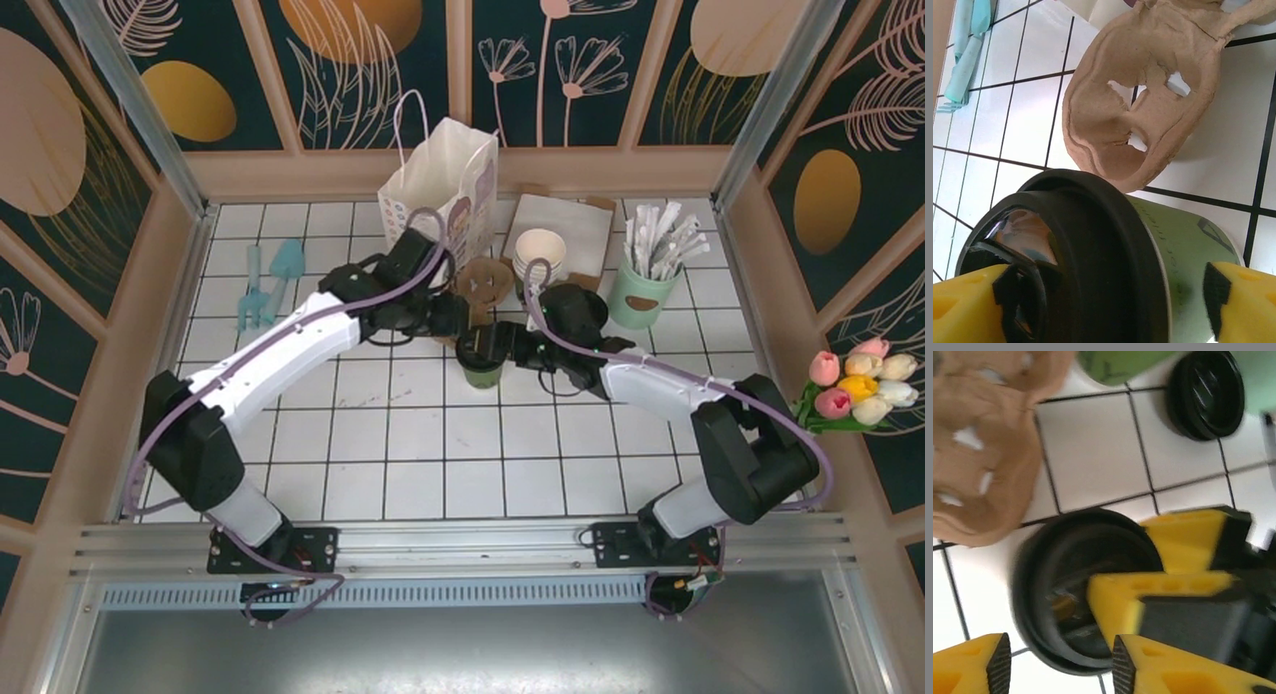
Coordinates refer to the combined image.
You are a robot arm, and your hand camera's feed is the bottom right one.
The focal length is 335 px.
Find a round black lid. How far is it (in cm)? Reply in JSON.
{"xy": [1046, 567], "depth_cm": 15.8}
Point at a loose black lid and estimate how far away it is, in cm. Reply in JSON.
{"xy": [1207, 389], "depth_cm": 32.4}
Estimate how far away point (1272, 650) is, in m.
0.12
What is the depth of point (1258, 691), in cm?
6.2
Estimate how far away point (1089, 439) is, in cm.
30.4
